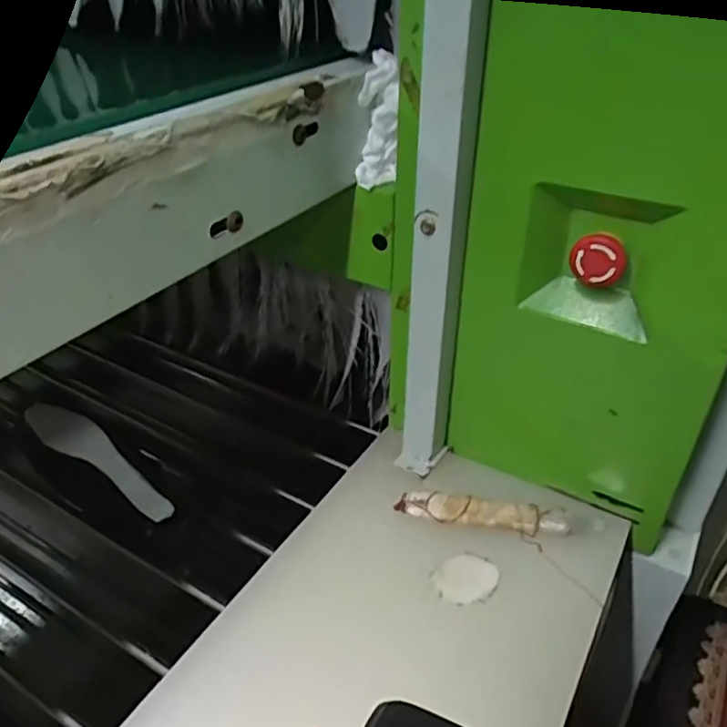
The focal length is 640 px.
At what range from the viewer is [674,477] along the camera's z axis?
1.667 feet

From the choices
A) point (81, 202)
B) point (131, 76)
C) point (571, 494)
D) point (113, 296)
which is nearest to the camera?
point (81, 202)

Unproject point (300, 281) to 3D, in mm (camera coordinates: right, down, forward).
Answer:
(-63, -81, 633)

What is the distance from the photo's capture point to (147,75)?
2.017ft

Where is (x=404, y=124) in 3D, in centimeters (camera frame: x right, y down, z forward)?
(3.0, -17.3, 46.2)

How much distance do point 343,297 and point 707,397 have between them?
319 millimetres

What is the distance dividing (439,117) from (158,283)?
0.210 metres

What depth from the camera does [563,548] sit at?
0.502 meters

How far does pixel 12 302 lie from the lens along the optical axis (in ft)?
1.147

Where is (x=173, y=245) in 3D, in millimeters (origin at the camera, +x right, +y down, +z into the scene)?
(-109, -68, 367)

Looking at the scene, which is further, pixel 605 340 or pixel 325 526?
pixel 325 526

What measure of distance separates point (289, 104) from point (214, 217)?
3.55 inches

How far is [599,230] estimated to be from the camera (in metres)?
0.461

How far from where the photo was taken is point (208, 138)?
1.190ft

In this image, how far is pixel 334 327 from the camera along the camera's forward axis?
637 mm

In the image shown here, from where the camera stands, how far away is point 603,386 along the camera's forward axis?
1.586ft

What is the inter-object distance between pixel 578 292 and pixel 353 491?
24.7cm

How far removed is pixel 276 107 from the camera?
40.0 centimetres

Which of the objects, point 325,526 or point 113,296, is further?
point 325,526

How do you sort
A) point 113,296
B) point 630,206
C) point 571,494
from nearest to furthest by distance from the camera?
point 113,296
point 630,206
point 571,494

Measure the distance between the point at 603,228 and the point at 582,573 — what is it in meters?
0.257

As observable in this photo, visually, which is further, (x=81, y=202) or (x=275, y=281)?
(x=275, y=281)

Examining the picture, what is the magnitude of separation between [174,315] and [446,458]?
1.208 ft
